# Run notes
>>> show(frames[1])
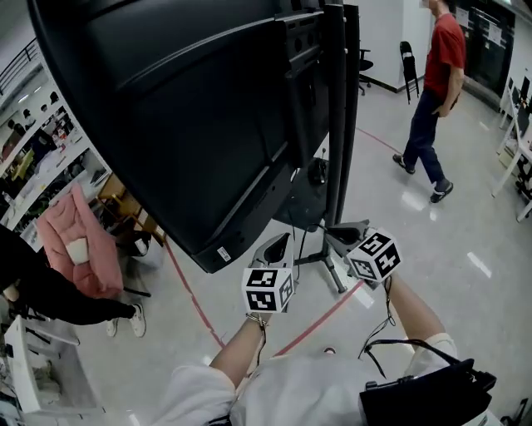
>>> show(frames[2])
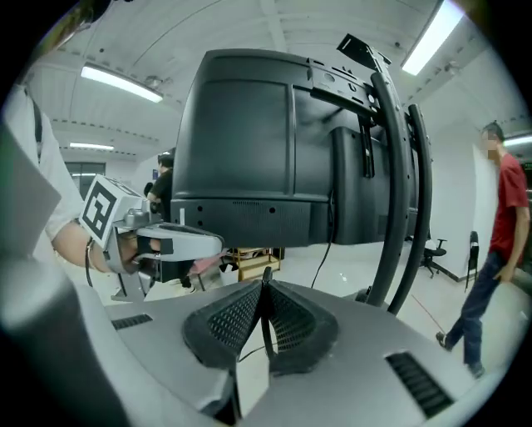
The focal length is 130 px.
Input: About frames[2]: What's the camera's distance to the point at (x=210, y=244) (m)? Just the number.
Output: 0.149
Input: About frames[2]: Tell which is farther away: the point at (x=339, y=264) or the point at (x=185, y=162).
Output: point at (x=339, y=264)
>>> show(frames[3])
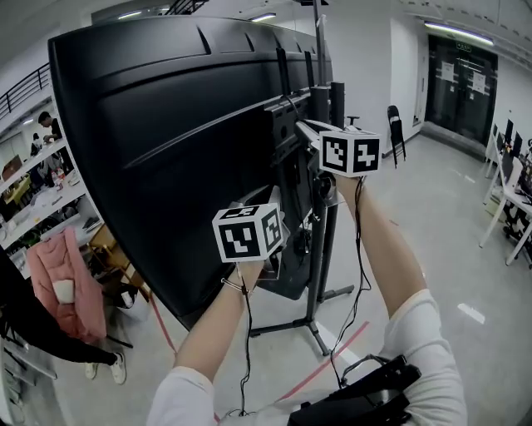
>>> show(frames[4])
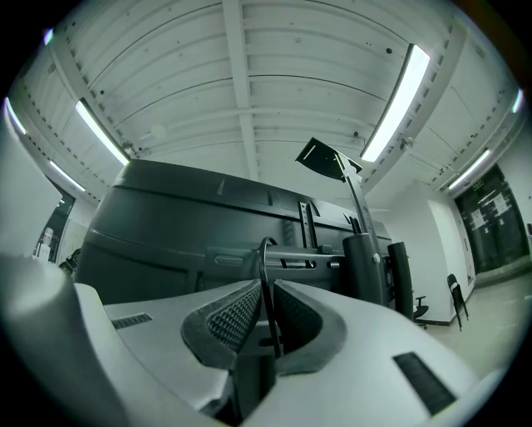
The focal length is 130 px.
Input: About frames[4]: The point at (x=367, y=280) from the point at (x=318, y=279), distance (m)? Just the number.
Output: 0.072
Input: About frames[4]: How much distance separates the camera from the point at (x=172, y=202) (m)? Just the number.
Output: 0.221
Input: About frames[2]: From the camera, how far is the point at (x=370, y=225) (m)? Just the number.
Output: 0.288
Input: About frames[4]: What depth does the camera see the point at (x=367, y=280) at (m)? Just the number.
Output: 0.137
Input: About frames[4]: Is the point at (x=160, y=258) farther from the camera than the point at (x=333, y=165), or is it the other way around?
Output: point at (x=333, y=165)
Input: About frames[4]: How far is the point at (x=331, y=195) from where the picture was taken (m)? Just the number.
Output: 2.360
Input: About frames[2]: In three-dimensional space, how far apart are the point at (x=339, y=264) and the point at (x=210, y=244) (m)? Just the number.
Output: 2.457
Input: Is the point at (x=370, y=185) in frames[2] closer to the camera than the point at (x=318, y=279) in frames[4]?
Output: No.
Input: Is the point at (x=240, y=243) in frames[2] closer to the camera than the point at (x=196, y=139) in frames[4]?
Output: Yes.
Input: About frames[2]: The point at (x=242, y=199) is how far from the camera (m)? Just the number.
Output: 0.260
